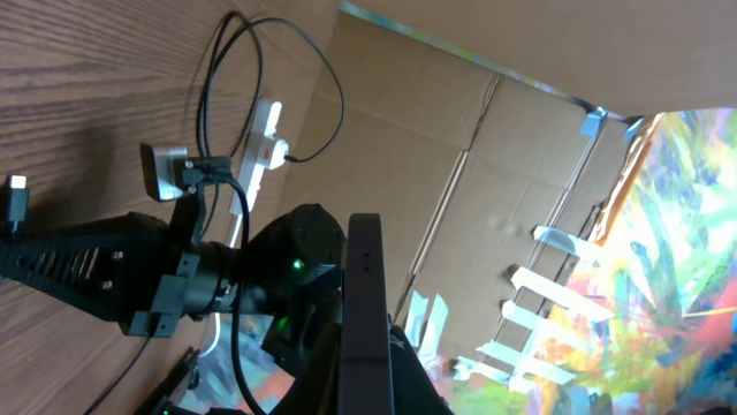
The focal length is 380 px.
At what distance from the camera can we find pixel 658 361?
116.2 cm

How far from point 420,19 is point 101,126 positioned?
0.755 metres

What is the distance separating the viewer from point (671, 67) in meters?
0.634

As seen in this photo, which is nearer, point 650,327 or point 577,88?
point 577,88

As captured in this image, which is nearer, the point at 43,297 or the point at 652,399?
the point at 43,297

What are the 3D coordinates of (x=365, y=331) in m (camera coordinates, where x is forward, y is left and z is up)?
(0.075, 0.001, -0.025)

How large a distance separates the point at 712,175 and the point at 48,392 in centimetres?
143.9

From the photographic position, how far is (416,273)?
3.617ft

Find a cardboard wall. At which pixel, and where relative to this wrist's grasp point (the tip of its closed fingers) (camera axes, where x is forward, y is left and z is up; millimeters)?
(495, 173), offset (940, -351, 130)

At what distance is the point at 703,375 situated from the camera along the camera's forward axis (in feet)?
3.835

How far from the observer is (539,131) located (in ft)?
3.306

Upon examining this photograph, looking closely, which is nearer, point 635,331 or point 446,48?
point 446,48

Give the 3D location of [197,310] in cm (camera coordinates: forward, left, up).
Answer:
(29.5, 13.6, -8.1)

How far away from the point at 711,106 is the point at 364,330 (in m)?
0.971

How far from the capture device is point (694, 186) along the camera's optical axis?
3.382 feet

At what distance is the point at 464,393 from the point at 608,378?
45.9 centimetres

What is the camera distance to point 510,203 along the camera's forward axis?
105.2 cm

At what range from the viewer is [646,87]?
0.752 metres
